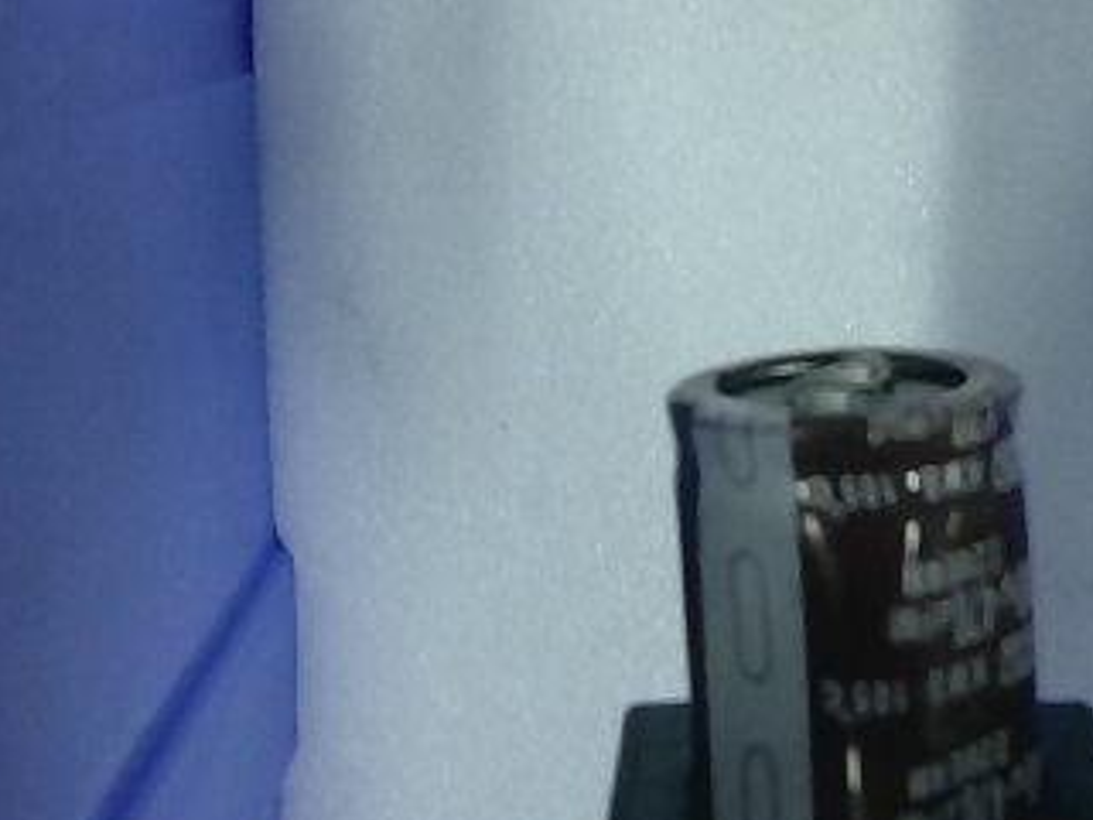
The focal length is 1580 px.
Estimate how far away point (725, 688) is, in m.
0.13
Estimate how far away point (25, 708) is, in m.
0.15
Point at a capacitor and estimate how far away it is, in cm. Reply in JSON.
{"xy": [848, 480], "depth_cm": 12.6}
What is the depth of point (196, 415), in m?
0.21
